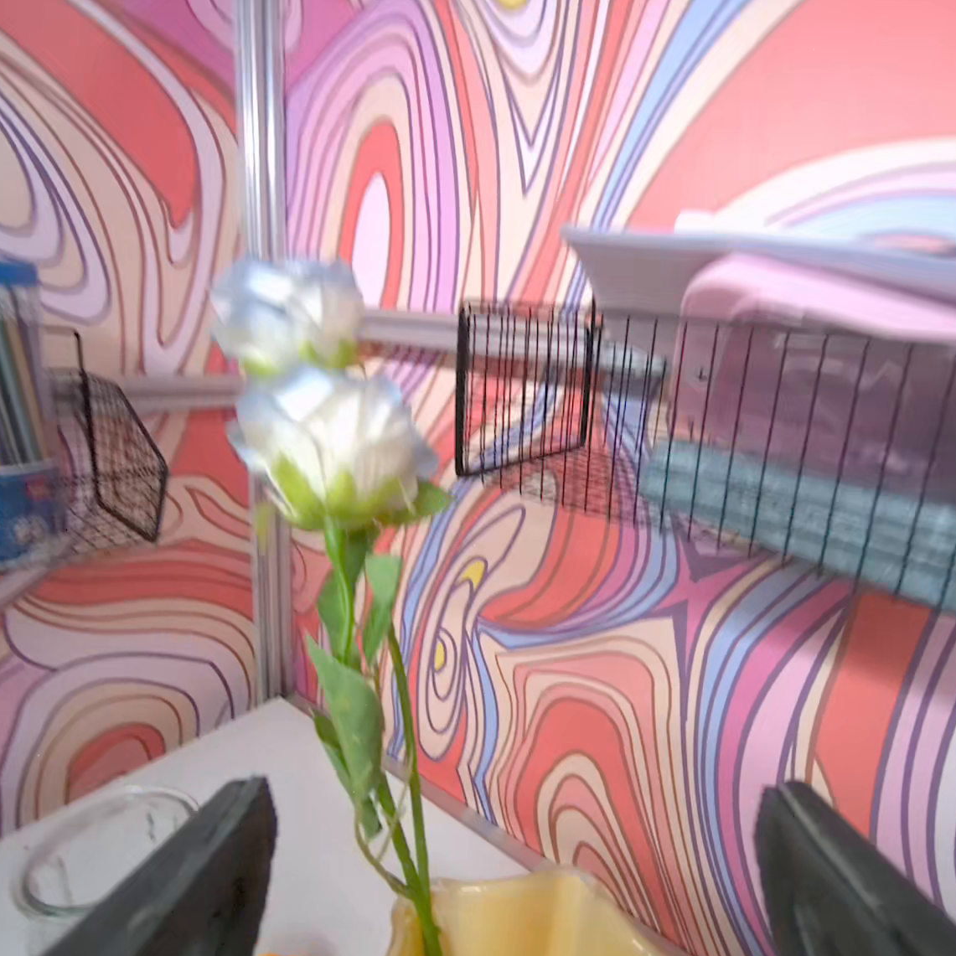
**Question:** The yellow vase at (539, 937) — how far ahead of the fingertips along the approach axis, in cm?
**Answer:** The approach-axis offset between the TCP and the yellow vase at (539, 937) is 7.8 cm.

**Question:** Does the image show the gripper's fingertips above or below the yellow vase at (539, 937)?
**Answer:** In the image, the gripper's fingertips are above the yellow vase at (539, 937).

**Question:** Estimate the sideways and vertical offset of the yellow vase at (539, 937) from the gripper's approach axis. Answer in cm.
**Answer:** The sideways and vertical offset from the gripper's axis to the yellow vase at (539, 937) is 0.5 cm to the right and 18.5 cm down.

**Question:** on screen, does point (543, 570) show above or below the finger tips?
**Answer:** In the image, point (543, 570) is above the finger tips.

